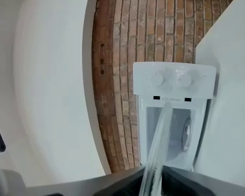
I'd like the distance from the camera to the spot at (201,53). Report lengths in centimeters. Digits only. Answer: 38.4
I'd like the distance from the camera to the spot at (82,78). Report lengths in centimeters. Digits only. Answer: 68.7
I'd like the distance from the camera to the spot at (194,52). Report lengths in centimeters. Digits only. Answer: 49.8
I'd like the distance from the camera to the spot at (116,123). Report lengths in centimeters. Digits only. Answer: 82.1
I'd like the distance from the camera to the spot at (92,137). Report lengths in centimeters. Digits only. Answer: 76.2
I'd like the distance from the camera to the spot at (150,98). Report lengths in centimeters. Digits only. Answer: 32.1
